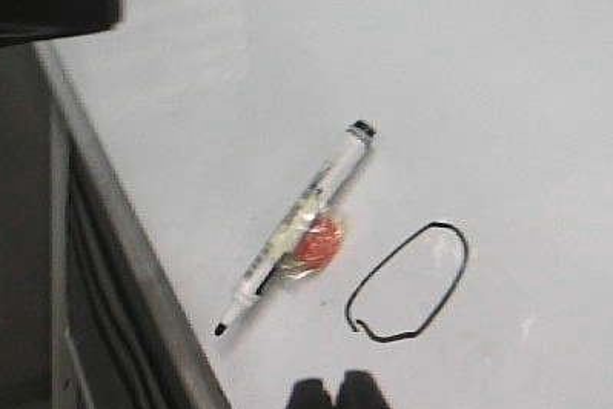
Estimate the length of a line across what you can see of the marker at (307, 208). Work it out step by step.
Real size ≈ 13.8 cm
Endpoints: (216, 335), (368, 124)
Apparent size = sqrt((368 - 216)^2 + (335 - 124)^2) = 260 px
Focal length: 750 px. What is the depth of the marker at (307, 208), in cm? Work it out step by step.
Depth = focal length * real size / apparent size = 750 * 13.8 / 260 = 39.8 cm
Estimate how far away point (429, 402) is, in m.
0.337
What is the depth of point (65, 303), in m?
1.007
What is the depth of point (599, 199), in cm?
32.5
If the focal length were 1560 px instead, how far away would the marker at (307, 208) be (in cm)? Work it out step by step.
Depth = focal length * real size / apparent size = 1560 * 13.8 / 260 = 82.8 cm
